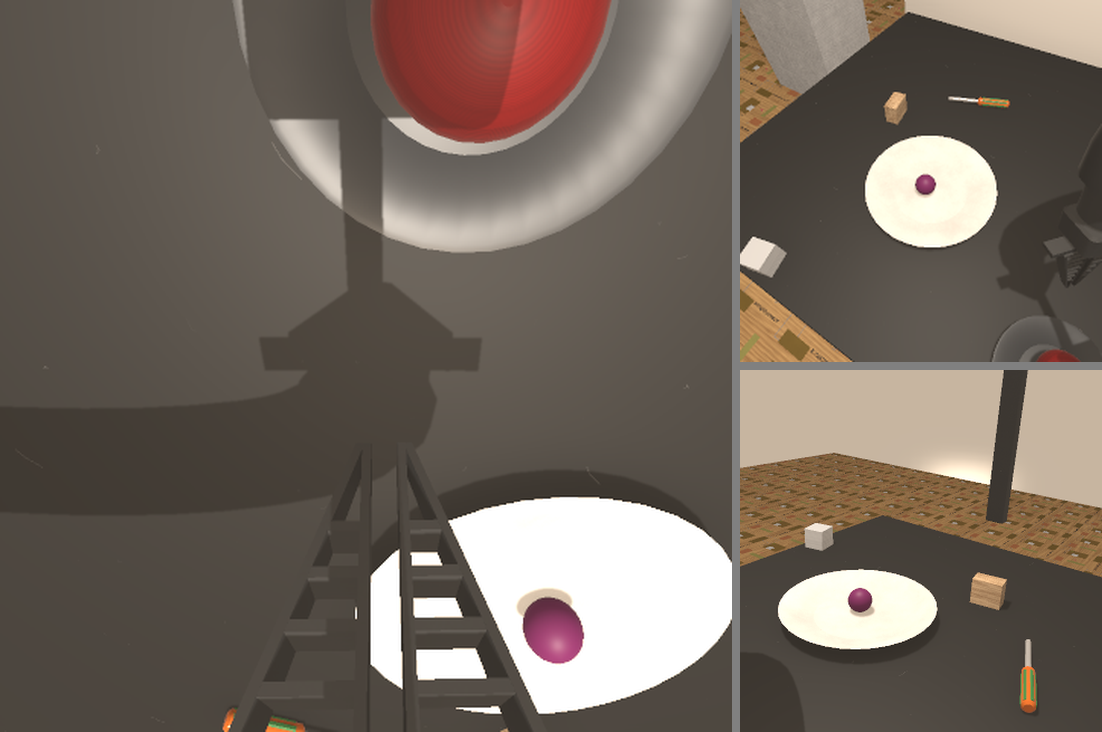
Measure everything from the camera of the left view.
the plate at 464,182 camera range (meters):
0.185
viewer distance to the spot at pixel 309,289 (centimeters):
22.1
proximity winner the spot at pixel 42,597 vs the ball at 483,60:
ball at 483,60
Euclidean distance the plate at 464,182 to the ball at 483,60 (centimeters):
7.1
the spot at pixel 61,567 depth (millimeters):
343
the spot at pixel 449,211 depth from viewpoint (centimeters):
18.8
